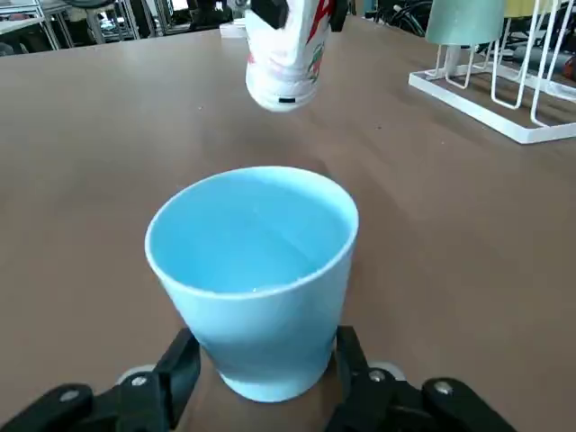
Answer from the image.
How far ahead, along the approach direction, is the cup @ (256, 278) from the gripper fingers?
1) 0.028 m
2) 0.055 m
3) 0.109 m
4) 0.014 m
1
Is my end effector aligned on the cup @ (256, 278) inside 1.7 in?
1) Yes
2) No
1
